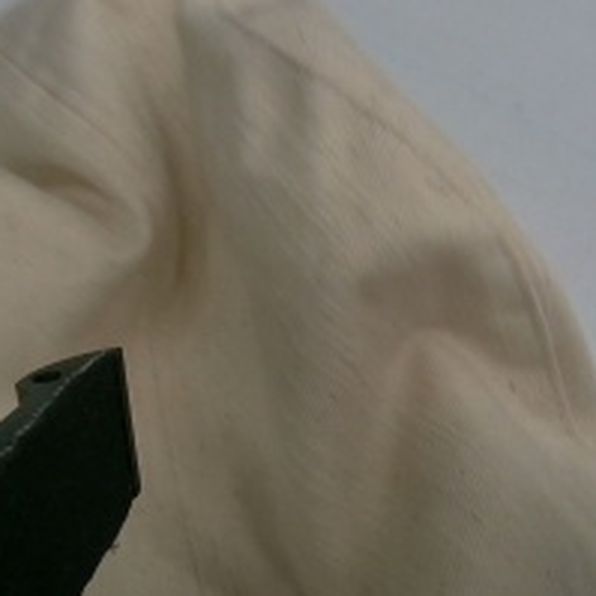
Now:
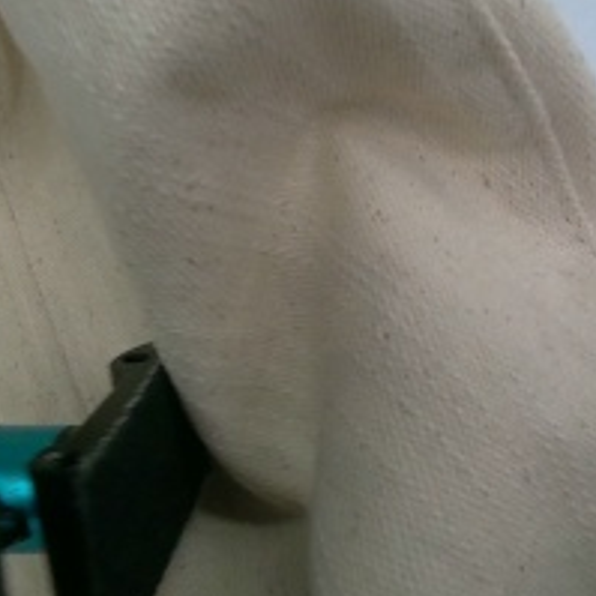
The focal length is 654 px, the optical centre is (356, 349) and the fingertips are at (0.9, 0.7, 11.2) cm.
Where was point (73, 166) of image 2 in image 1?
[202, 344]
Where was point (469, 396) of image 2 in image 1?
[515, 515]
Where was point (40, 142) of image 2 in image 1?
[183, 326]
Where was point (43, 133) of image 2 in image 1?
[187, 320]
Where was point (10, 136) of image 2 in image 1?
[166, 319]
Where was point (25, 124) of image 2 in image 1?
[176, 312]
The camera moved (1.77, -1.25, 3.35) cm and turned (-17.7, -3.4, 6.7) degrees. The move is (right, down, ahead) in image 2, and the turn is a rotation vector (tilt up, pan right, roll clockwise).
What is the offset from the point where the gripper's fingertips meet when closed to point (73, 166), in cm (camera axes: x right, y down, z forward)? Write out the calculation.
In image 1: (202, 344)
Lens distortion: small
With the camera's turn undone = (202, 344) rotated by (17.7, 3.4, -6.7) degrees = (225, 154)
Shift in x = 225 - 73 = 152 px
Pixels from centre = 225 - 356 = -131 px
Depth = (focal length * move right - pixels from centre * move ahead) / shift = (654 * 1.77 - (-131) * 3.35) / 152 = (1157.58 - (-438.85)) / 152 = 1596.43 / 152 = 10.5 cm
Right of the camera = (x - centre x) * depth / focal length = (73 - 356) * 10.5 / 654 = -4.5 cm
Down from the camera = (y - centre y) * depth / focal length = (166 - 349) * 10.5 / 654 = -2.9 cm
Offset = (right, down, depth) - fingertips = (-4.5, -2.9, 10.5) - (0.9, 0.7, 11.2) = (-5.4, -3.6, -0.7) cm
Between the fingers? no
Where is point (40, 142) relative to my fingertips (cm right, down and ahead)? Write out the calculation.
In image 1: (183, 326)
Lens distortion: small
With the camera's turn undone = (183, 326) rotated by (17.7, 3.4, -6.7) degrees = (202, 137)
Shift in x = 202 - 40 = 162 px
Pixels from centre = 202 - 356 = -154 px
Depth = (focal length * move right - pixels from centre * move ahead) / shift = (654 * 1.77 - (-154) * 3.35) / 162 = (1157.58 - (-515.9)) / 162 = 1673.48 / 162 = 10.3 cm
Right of the camera = (x - centre x) * depth / focal length = (40 - 356) * 10.3 / 654 = -5.0 cm
Down from the camera = (y - centre y) * depth / focal length = (142 - 349) * 10.3 / 654 = -3.3 cm
Offset = (right, down, depth) - fingertips = (-5.0, -3.3, 10.3) - (0.9, 0.7, 11.2) = (-5.9, -4.0, -0.9) cm
Between the fingers? no
